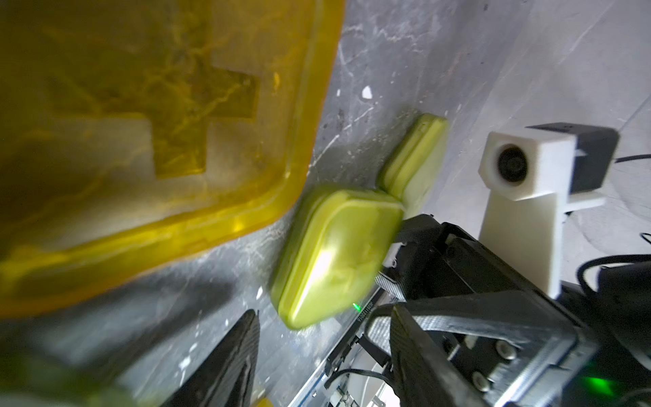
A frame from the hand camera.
Question: Which way should you move, and how far in each direction, so you point directly at the yellow-green lid seen at column 347, row 224?
Answer: 1.0 centimetres right, then 3.0 centimetres up

Question: How far forward, along the gripper's axis, is the yellow-green lid seen at column 347, row 224 from the tips of the jaws?
Answer: 2.4 centimetres

